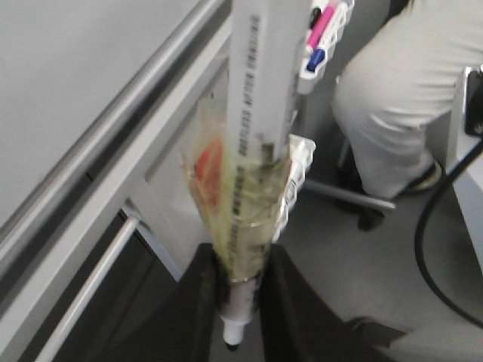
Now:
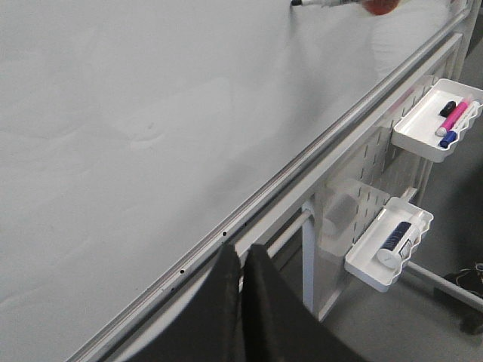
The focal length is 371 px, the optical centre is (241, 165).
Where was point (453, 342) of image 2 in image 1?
[352, 245]
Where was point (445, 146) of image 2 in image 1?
[313, 70]
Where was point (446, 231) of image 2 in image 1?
[333, 137]
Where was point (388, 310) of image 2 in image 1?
[290, 231]
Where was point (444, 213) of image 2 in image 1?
[329, 119]
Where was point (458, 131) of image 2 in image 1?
[326, 48]
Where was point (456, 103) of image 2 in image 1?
[322, 10]
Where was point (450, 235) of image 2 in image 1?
[337, 140]
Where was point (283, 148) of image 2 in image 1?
out of view
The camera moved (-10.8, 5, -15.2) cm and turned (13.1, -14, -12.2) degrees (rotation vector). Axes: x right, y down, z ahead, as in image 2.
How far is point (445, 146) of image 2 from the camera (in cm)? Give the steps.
In image 1: (313, 70)
Lens distortion: small
With the camera's turn undone = (313, 70) rotated by (-13.1, 14, 12.2) degrees = (421, 181)
Parallax in y = 181 − 146 = 35 px
Pixels from centre = 181 − 165 = 16 px
Depth = (focal length × move down − pixels from centre × move ahead) ÷ parallax = (371 × 5 − 16 × (-15.2)) ÷ 35 = (1855 − (-243.2)) ÷ 35 = 2098.2 ÷ 35 = 59.9 cm
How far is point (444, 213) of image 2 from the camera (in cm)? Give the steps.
In image 1: (329, 119)
Lens distortion: small
With the camera's turn undone = (329, 119) rotated by (-13.1, 14, 12.2) degrees = (432, 236)
Parallax in y = 236 − 213 = 23 px
Pixels from centre = 236 − 165 = 71 px
Depth = (focal length × move down − pixels from centre × move ahead) ÷ parallax = (371 × 5 − 71 × (-15.2)) ÷ 23 = (1855 − (-1079.2)) ÷ 23 = 2934.2 ÷ 23 = 127.6 cm
